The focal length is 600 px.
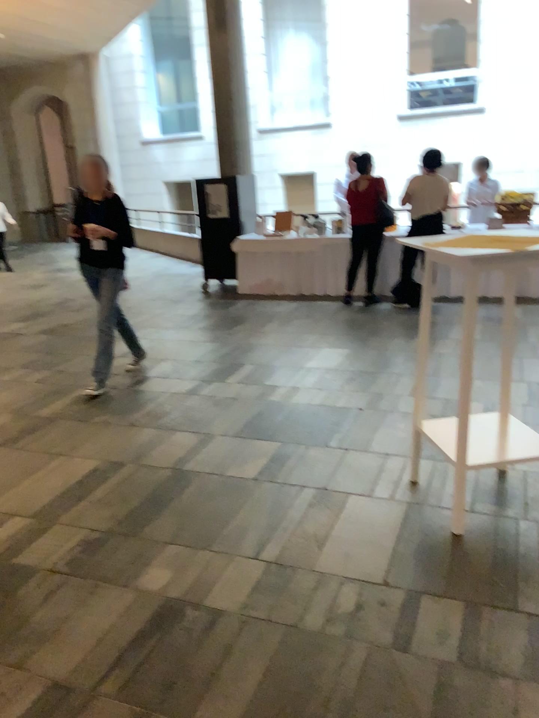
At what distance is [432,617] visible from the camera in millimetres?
2055

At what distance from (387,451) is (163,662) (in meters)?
1.71

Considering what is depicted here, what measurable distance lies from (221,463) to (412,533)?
114 cm

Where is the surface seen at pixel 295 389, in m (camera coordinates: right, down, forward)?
(0.17, 0.24, 4.27)

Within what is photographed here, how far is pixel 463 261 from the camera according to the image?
7.30ft

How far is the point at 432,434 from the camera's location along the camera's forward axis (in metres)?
2.65

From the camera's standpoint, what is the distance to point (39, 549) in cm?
258

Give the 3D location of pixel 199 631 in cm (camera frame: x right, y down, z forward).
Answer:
(-25, 95, 206)

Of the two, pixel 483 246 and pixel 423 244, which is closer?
pixel 483 246

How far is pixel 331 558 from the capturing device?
2.41 meters

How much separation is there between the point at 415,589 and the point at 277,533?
25.5 inches

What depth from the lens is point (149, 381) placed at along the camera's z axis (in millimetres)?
4625

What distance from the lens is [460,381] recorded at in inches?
94.6

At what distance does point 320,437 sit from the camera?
3.47 meters

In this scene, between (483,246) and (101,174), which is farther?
(101,174)

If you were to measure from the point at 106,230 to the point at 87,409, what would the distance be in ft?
4.26

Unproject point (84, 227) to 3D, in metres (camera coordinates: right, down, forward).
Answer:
(-1.36, -0.95, 4.37)

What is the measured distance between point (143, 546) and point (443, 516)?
4.32ft

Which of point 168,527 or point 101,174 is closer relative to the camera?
point 168,527

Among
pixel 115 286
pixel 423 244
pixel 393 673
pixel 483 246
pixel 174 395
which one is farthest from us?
pixel 115 286

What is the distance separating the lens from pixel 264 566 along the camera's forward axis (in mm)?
2379

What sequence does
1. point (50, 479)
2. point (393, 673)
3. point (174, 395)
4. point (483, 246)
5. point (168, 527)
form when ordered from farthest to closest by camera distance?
point (174, 395)
point (50, 479)
point (168, 527)
point (483, 246)
point (393, 673)

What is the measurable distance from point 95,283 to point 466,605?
351 cm
